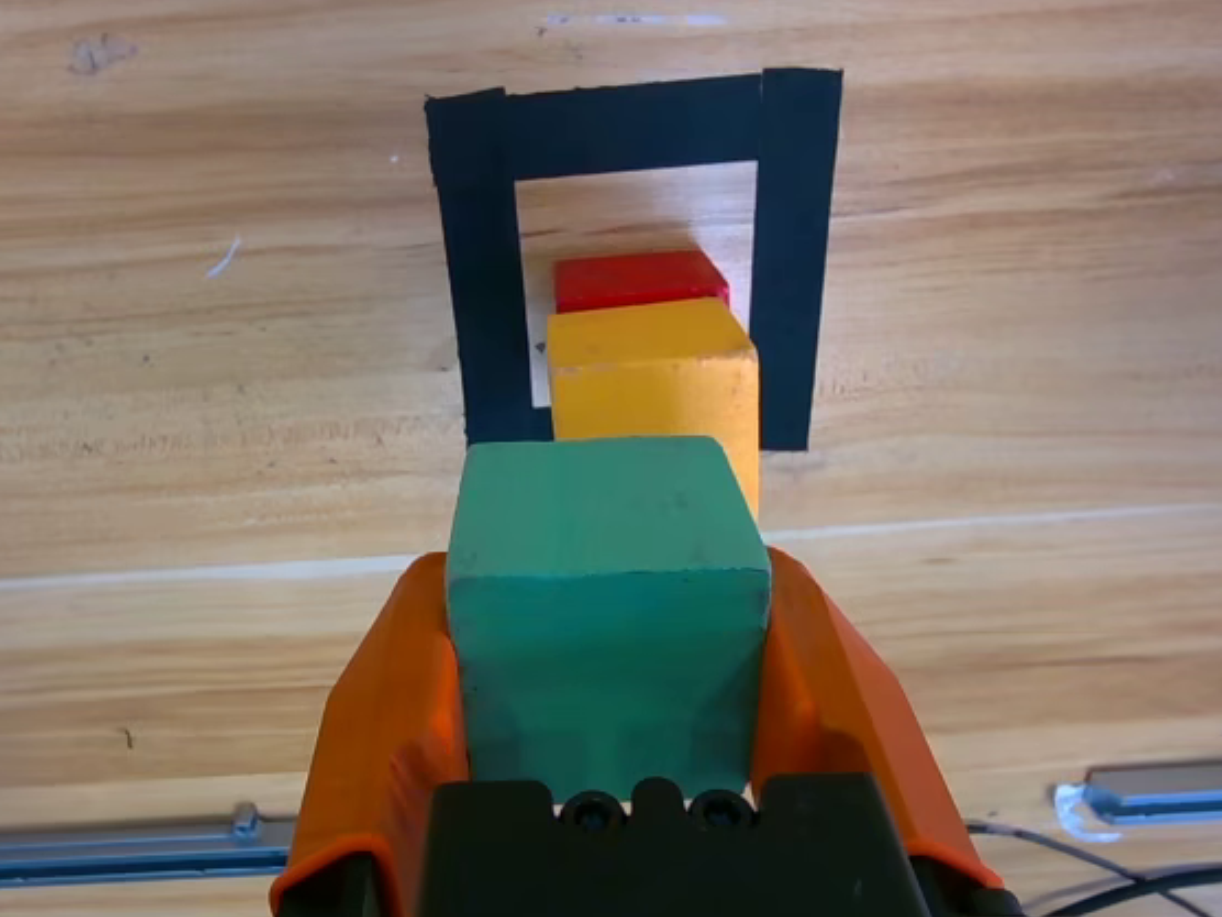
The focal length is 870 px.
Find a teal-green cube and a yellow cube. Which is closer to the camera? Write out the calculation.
Teal-green cube: pixel (607, 579), depth ≈ 10.7 cm
Yellow cube: pixel (667, 366), depth ≈ 16.4 cm
Compare the depths: 10.7 < 16.4
Closer: teal-green cube
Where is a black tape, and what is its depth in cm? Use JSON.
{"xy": [495, 139], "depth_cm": 21.6}
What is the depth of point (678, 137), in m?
0.216
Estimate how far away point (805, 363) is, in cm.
24.6
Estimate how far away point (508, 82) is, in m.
0.210
